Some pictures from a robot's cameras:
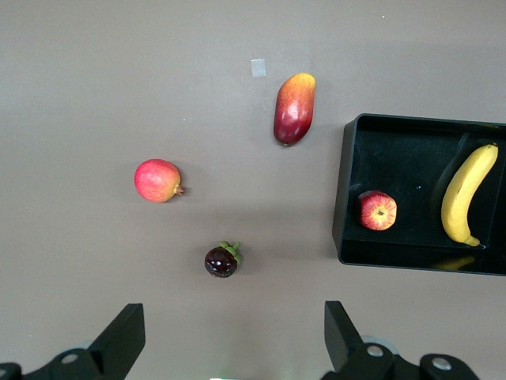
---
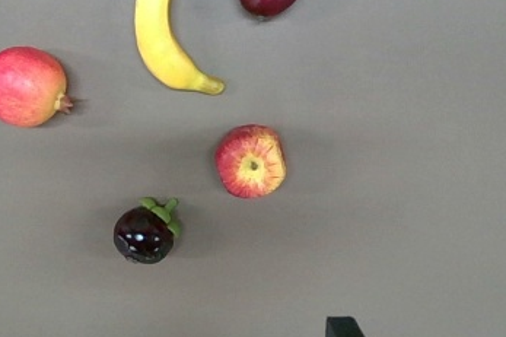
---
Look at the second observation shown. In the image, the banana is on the left.
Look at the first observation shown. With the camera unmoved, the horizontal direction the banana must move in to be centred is left.
